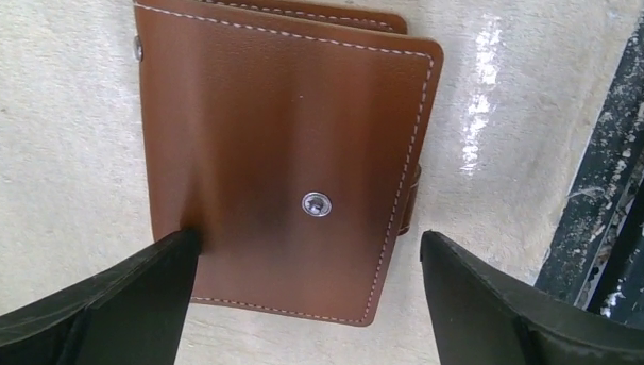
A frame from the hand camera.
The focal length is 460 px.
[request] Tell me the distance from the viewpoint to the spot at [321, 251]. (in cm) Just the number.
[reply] 14.4
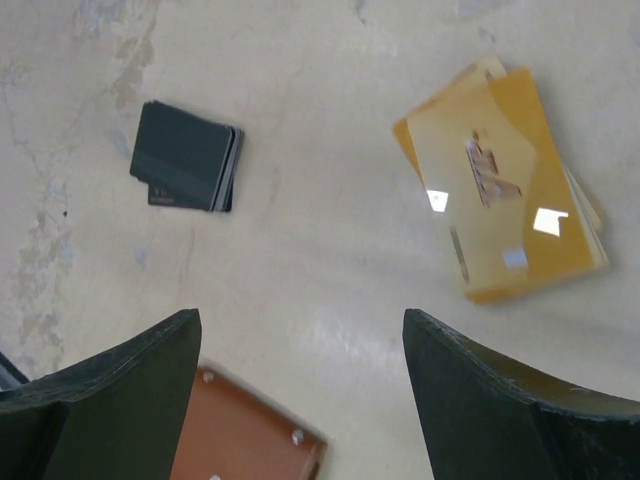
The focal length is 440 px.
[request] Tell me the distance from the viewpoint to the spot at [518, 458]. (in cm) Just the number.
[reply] 6.8
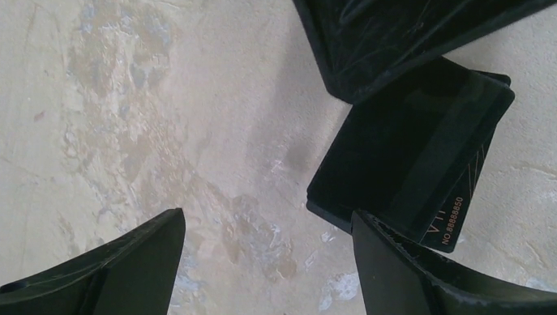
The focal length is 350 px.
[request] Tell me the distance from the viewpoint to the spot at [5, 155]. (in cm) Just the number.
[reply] 29.8
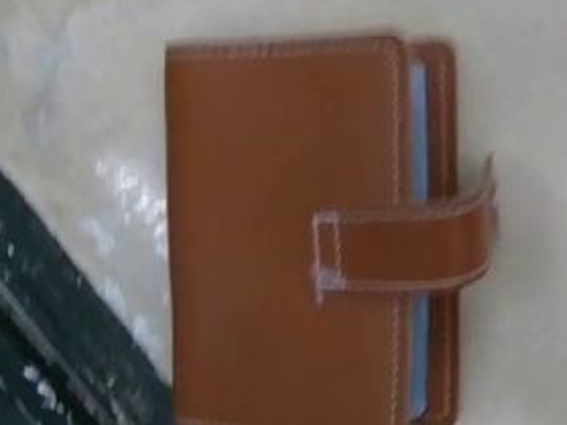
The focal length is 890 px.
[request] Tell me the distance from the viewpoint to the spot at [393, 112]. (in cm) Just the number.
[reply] 21.7
